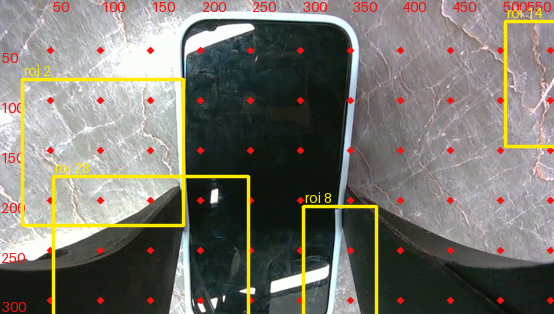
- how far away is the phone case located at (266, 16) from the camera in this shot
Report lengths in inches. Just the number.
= 5.0
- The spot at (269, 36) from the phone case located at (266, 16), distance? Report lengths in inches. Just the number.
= 0.3
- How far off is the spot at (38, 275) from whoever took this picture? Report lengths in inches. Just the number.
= 2.0
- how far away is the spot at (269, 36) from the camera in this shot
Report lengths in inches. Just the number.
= 5.0
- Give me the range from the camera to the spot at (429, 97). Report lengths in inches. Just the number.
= 5.6
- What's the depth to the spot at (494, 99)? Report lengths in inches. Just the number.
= 5.7
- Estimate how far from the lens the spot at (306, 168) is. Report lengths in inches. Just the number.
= 5.6
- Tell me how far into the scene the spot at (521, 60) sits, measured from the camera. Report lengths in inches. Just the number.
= 5.5
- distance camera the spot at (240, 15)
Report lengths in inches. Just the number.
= 5.0
